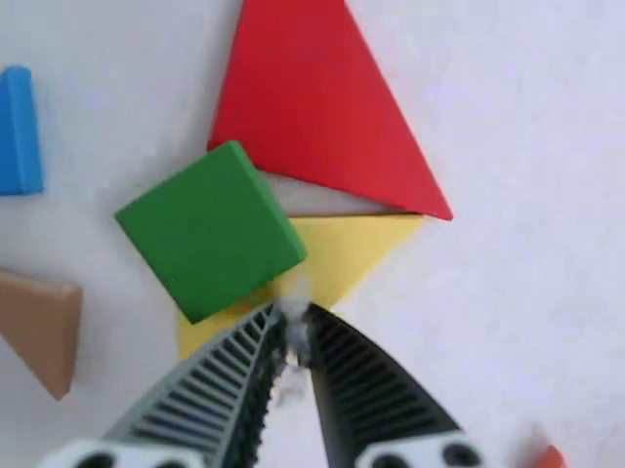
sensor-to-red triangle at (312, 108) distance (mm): 111
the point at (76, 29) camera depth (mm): 117
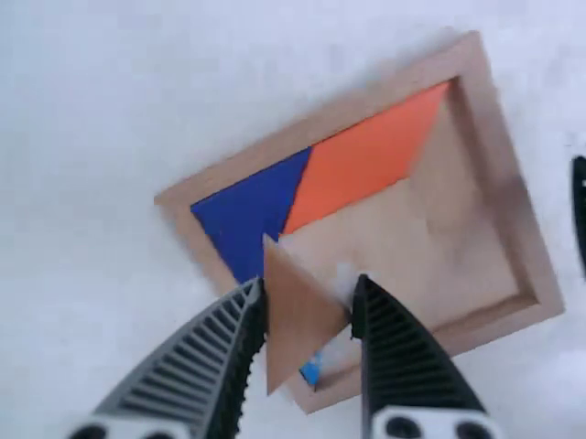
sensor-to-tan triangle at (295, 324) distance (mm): 123
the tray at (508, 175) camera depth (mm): 148
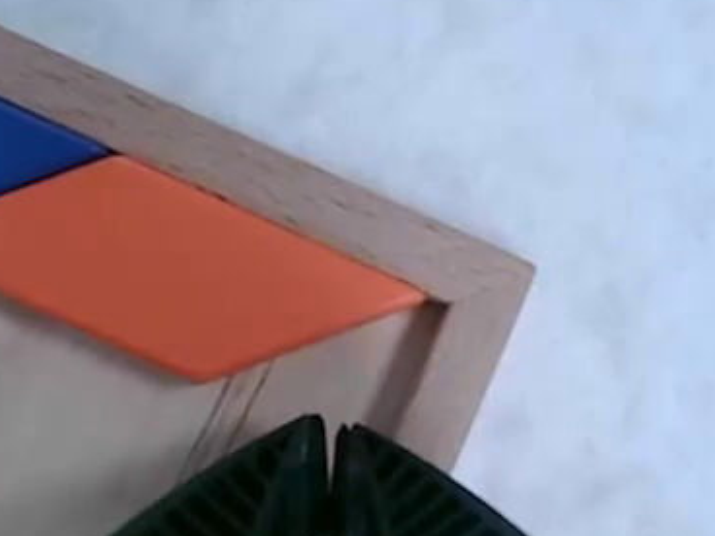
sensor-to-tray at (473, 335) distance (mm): 124
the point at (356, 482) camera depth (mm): 111
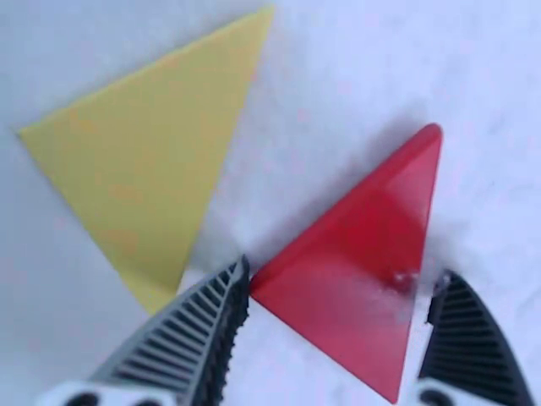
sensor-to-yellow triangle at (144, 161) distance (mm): 102
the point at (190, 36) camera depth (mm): 88
